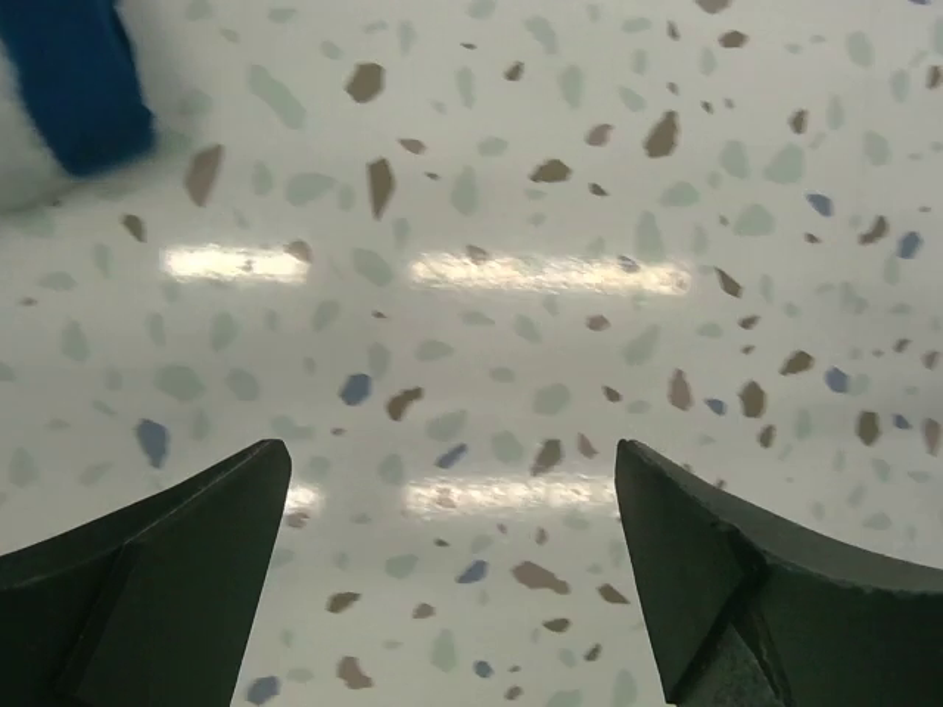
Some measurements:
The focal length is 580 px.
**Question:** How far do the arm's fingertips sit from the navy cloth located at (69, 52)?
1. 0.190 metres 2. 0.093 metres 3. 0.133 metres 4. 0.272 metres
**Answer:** 1.

